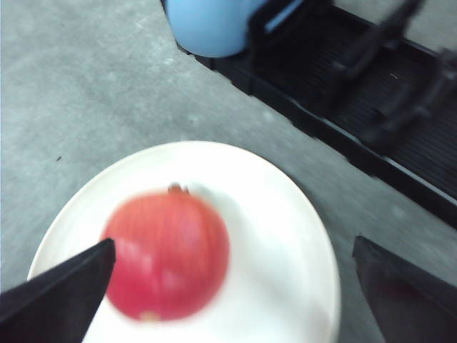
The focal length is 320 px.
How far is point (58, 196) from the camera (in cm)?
27.0
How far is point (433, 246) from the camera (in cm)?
21.3
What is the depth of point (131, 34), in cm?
34.2
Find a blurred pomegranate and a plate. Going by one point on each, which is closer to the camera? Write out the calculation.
Blurred pomegranate: at (167, 256), depth: about 16.4 cm
Plate: at (299, 236), depth: about 21.4 cm
Depths: 16.4 < 21.4
Closer: blurred pomegranate
